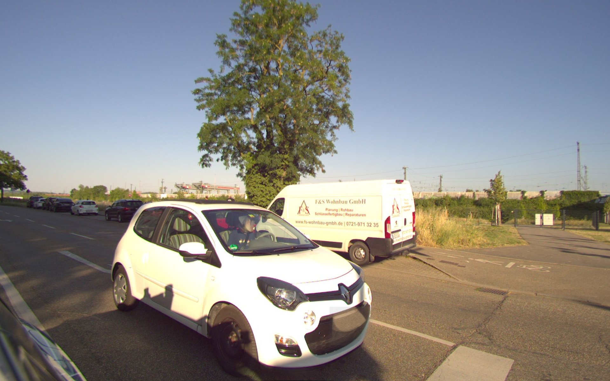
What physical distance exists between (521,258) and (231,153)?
58.8 feet

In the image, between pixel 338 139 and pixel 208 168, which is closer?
pixel 208 168

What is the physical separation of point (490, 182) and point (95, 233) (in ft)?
115

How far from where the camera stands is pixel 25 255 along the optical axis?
8.14 m

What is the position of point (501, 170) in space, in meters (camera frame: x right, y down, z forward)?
(20.90, -1.94, 32.98)

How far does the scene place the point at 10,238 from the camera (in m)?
11.7

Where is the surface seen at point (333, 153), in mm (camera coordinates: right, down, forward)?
(2315, -2458, 22157)

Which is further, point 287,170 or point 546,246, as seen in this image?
point 287,170

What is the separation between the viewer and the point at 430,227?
14.2 meters

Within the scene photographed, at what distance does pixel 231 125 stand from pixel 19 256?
53.4 feet

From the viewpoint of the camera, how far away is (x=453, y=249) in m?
12.0

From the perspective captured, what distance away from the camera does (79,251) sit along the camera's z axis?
9.05 metres

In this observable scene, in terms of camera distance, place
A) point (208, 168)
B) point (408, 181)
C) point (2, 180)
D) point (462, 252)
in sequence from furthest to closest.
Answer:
point (2, 180) → point (208, 168) → point (462, 252) → point (408, 181)

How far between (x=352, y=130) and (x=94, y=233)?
1614 cm

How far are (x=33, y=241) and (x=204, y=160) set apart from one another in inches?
486

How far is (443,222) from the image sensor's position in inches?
619

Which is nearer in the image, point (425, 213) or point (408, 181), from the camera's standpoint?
point (408, 181)

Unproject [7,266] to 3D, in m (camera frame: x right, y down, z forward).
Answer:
(-6.12, 1.57, 6.63)

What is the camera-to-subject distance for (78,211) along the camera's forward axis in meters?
29.8

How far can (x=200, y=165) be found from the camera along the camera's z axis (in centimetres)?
2196

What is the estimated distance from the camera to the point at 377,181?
8.97 metres

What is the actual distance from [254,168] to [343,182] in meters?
13.2

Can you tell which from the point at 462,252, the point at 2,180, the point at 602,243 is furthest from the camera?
the point at 2,180
